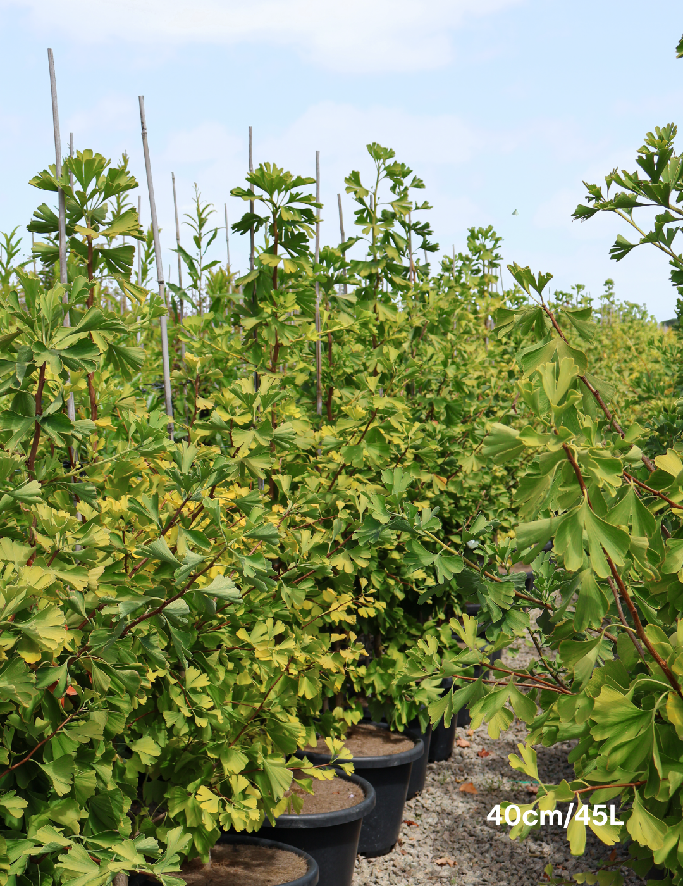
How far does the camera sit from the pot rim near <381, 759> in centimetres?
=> 348 cm
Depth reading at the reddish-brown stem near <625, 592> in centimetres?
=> 195 cm
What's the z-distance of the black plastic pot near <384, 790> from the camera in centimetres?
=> 356 cm
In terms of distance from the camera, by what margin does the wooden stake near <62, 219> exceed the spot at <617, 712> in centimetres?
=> 51 cm
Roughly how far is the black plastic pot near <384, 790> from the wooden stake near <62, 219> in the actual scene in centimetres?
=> 212 cm
